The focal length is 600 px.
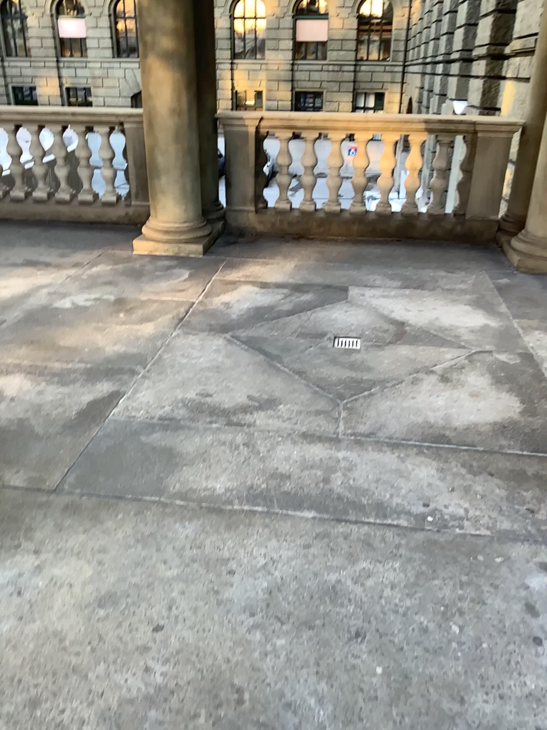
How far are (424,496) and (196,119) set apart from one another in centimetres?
365

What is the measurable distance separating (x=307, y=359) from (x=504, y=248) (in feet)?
8.05

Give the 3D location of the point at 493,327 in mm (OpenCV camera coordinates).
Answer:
(1283, -169, 3514)

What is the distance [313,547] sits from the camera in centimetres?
189

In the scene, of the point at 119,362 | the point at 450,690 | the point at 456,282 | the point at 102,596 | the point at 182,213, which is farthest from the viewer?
the point at 182,213

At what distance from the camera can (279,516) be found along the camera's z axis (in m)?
2.02

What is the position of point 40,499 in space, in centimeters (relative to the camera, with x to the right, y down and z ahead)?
(-80, 49, 208)

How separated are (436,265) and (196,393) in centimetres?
266

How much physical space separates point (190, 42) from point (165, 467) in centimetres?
352

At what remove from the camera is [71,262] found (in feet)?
14.9

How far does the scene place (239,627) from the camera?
1615 mm

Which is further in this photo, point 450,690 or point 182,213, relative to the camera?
point 182,213

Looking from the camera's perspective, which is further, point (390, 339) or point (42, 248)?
point (42, 248)

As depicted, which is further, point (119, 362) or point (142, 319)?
point (142, 319)

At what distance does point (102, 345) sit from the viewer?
3252 millimetres

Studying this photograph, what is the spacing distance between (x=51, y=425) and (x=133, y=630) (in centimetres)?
115

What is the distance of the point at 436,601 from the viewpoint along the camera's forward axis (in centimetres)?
170

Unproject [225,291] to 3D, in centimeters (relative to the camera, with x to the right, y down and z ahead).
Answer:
(-32, -44, 406)

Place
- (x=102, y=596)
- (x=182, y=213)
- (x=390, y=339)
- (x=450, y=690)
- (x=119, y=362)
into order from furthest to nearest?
(x=182, y=213)
(x=390, y=339)
(x=119, y=362)
(x=102, y=596)
(x=450, y=690)

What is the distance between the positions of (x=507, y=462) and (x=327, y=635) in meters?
1.09

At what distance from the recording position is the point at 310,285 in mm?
4203

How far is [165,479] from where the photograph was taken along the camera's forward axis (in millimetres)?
2199

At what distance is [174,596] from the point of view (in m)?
1.71
